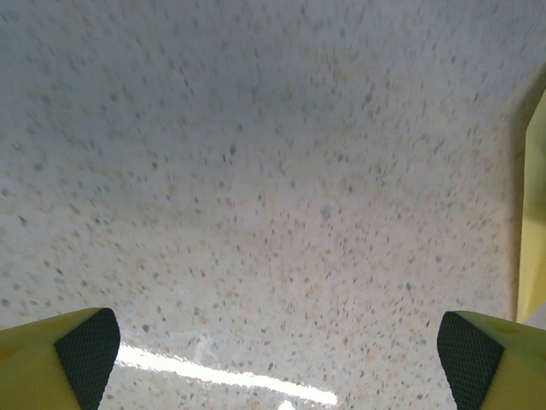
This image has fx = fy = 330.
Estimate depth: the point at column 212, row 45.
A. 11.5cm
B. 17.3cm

B

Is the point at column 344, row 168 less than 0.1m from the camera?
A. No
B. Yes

A

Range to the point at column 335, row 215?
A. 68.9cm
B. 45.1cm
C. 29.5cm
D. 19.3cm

D

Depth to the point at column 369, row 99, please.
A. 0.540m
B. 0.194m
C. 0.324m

B

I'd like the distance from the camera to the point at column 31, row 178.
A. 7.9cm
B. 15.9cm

B

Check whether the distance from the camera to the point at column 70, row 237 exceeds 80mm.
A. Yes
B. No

A

